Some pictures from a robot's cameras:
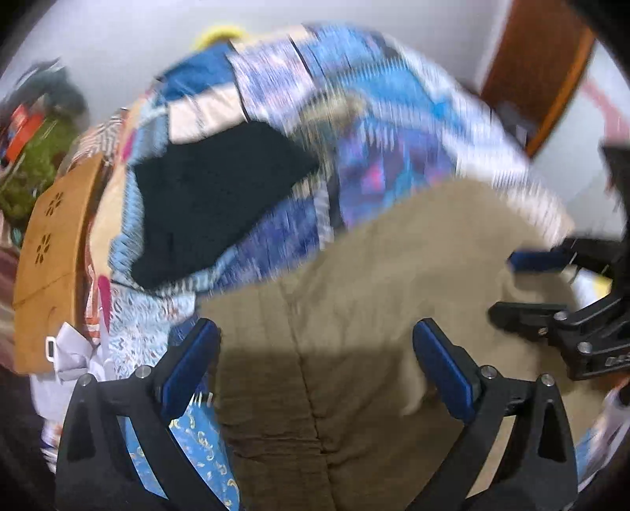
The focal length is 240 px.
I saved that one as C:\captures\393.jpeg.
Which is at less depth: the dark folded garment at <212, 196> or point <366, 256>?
It's point <366, 256>.
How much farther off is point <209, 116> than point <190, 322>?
Looks like 0.190m.
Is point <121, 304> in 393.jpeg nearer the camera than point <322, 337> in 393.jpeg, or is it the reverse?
Point <322, 337> in 393.jpeg.
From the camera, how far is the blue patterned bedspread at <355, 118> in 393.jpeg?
Approximately 0.246m.
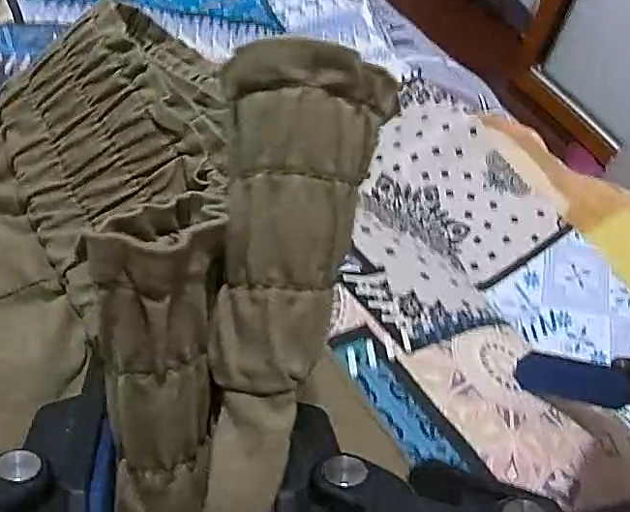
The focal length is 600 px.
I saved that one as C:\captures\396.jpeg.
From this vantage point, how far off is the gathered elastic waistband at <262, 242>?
The camera is 0.085m from the gathered elastic waistband at <262, 242>.
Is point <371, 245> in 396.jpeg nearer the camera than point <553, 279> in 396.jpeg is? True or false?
true
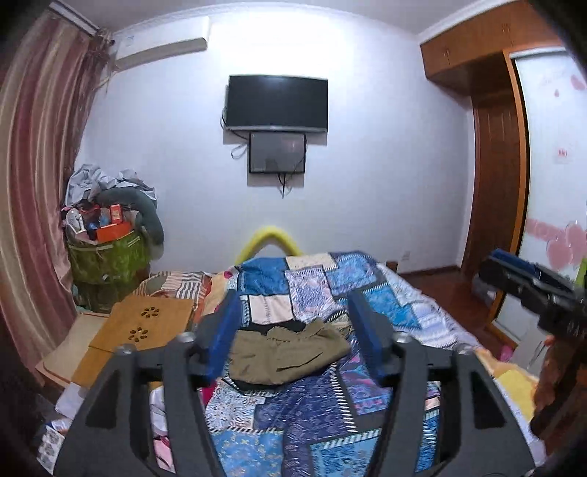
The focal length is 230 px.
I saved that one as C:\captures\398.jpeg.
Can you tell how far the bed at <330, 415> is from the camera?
Close to 0.302m.
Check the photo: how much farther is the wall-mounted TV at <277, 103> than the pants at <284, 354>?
About 0.880m further away.
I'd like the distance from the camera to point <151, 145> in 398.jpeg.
The camera is 1.370m from point <151, 145> in 398.jpeg.
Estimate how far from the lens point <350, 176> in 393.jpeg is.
I'd say 0.211m.
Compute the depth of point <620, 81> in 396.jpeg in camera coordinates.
About 1.321m.
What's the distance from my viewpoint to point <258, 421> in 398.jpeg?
Maybe 0.336m.
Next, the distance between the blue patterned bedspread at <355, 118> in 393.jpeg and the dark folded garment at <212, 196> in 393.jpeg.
Just about 0.206m.
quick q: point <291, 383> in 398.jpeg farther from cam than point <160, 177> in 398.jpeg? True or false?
false
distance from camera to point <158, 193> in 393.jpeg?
I'd estimate 0.303m.
